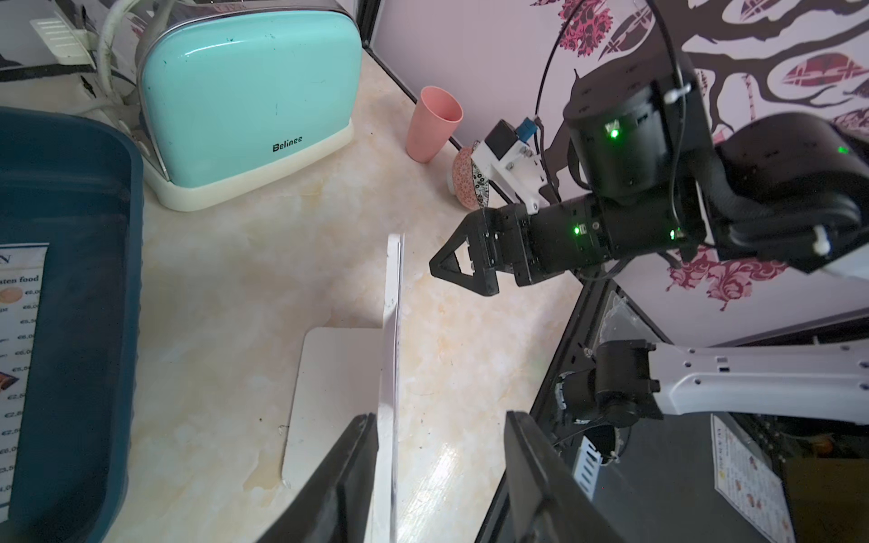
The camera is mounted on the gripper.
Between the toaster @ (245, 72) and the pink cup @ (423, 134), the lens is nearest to the toaster.
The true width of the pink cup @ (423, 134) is 7.2 cm.
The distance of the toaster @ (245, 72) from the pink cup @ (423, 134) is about 28.6 cm.
